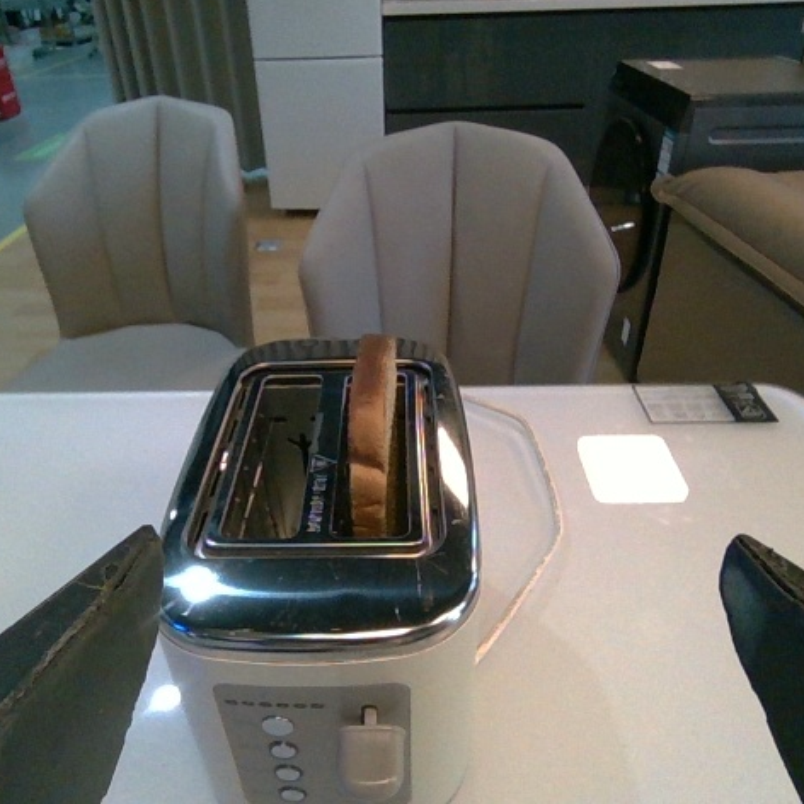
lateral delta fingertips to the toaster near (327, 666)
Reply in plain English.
Just about 3.2 cm left.
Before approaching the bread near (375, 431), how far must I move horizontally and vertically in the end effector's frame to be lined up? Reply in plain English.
You'd move 1.3 cm left and 10.8 cm down.
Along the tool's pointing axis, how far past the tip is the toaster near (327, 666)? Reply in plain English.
Around 10.8 cm to go.
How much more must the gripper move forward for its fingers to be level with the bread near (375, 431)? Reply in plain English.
About 20.4 cm along the axis.
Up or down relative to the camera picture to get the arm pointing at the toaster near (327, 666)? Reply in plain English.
Nudge it down.
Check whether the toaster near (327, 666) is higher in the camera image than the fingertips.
No.
